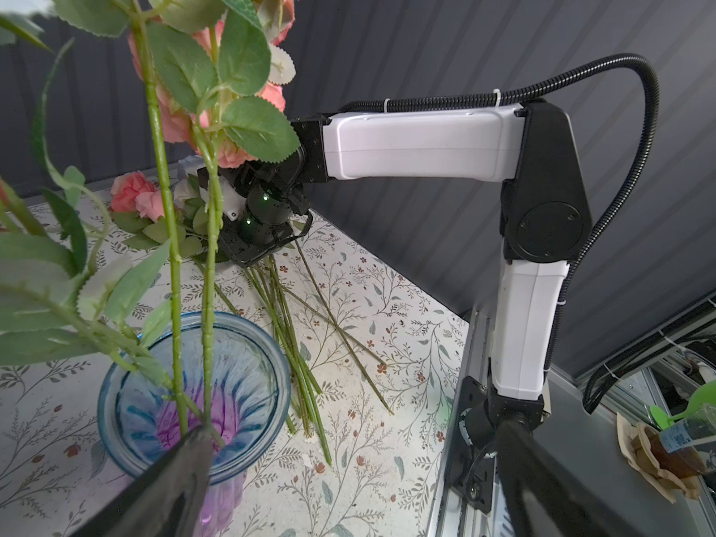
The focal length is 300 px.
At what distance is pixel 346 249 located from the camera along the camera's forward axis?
0.699 m

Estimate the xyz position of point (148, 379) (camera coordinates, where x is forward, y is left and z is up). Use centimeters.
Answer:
(17.3, 12.2, -6.0)

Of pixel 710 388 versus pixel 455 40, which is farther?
pixel 710 388

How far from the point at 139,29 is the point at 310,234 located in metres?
0.544

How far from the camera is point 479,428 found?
459 millimetres

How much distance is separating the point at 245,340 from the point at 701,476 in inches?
34.99

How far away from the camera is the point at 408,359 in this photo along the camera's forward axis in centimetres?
55.2

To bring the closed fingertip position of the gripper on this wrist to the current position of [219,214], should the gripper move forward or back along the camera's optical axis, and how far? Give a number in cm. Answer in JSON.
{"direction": "forward", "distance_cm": 9.0}

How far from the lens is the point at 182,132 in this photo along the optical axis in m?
0.168

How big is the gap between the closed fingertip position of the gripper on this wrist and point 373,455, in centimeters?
37.0

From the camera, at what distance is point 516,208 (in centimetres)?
27.2

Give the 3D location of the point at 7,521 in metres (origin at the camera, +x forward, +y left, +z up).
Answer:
(0.249, 0.296, -0.200)

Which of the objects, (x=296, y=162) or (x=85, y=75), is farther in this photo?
(x=85, y=75)

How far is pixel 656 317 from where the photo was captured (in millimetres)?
597

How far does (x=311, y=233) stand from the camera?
0.684m

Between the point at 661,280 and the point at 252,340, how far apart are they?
72.8 centimetres

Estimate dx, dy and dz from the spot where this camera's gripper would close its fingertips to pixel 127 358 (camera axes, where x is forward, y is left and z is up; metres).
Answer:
(0.063, 0.120, 0.006)

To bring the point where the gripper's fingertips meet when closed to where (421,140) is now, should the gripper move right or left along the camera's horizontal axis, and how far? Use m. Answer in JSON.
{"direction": "right", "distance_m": 0.062}

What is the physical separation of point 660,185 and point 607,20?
0.259 m

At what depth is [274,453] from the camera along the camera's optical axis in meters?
0.365

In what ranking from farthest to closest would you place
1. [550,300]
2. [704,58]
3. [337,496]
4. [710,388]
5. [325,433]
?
[710,388]
[704,58]
[325,433]
[337,496]
[550,300]

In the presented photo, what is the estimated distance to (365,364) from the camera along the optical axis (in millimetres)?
507

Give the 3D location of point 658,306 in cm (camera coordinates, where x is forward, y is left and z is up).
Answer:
(58.7, -57.6, -6.8)

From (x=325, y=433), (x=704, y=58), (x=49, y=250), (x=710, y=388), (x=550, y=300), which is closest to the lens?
(x=49, y=250)

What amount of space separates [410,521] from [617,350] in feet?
1.892

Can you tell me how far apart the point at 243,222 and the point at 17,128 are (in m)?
0.357

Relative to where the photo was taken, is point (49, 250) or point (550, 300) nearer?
point (49, 250)
